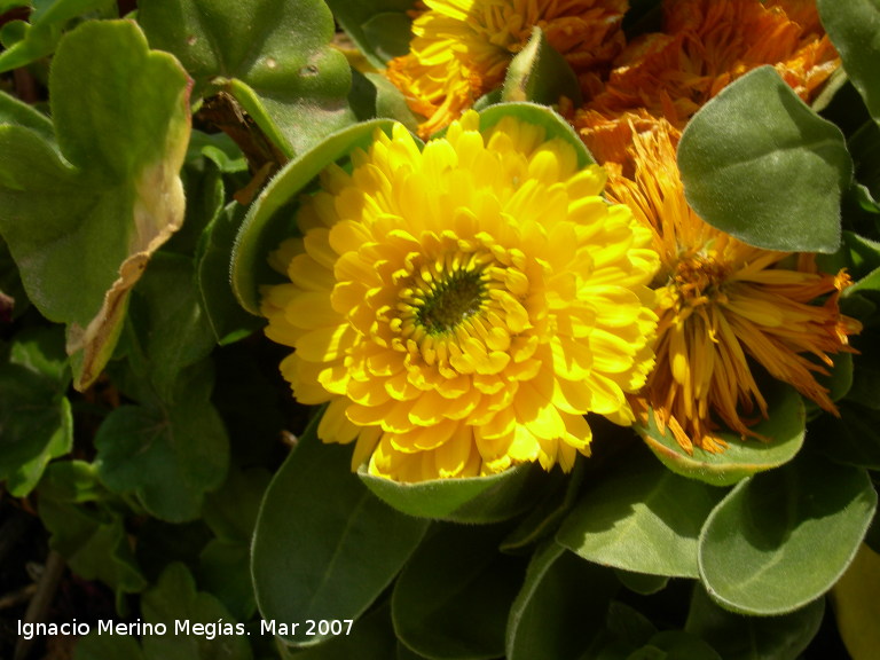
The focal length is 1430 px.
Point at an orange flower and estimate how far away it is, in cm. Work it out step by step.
Position in the image: (724, 309)
Edge pixels: (639, 133), (765, 415)
Apparent size = √((765 − 639)² + (415 − 133)²) = 309 px
Physical size ≈ 4.7 cm
Depth = focal length × physical size / apparent size = 1430 × 4.7 / 309 = 21.8 cm
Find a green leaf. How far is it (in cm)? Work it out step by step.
Position in the image: (324, 541)
Edge pixels: (311, 644), (336, 445)
Apparent size = √((336 − 311)² + (644 − 445)²) = 201 px
Physical size ≈ 3.2 cm
Depth = focal length × physical size / apparent size = 1430 × 3.2 / 201 = 22.8 cm
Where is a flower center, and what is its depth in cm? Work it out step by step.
Position in the image: (450, 301)
Edge pixels: (422, 324), (481, 276)
Apparent size = √((481 − 422)² + (324 − 276)²) = 76 px
Physical size ≈ 1.1 cm
Depth = focal length × physical size / apparent size = 1430 × 1.1 / 76 = 20.7 cm
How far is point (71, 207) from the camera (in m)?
0.229
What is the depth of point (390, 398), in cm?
20.7
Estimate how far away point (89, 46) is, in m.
0.211
